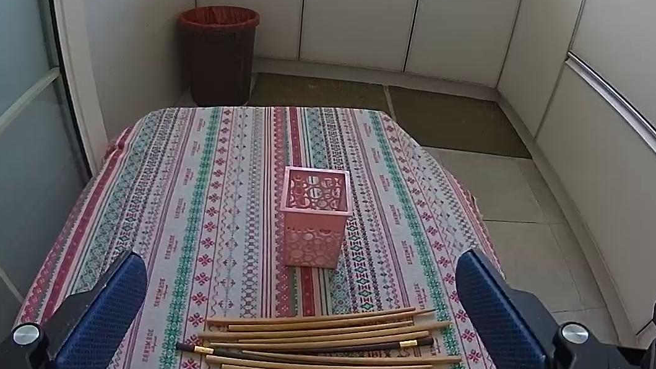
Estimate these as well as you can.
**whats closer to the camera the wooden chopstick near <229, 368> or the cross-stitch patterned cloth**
the wooden chopstick

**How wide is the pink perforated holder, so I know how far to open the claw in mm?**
69 mm

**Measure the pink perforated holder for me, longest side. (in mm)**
120 mm

